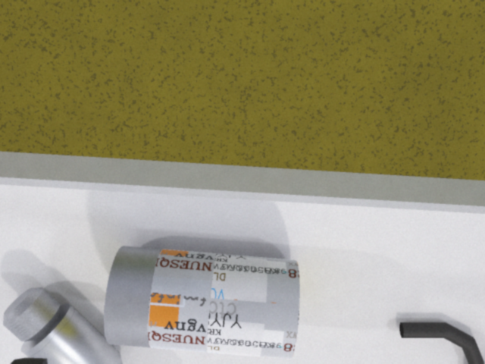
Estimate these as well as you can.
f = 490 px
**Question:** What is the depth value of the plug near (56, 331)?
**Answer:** That's 17 centimetres.

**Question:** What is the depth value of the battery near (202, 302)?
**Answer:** That's 15 centimetres.

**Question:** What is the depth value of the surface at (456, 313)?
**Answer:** That's 19 centimetres.

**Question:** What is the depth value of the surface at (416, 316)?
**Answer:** That's 19 centimetres.

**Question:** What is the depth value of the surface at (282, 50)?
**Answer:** That's 77 centimetres.

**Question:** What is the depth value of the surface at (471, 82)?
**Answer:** That's 78 centimetres.

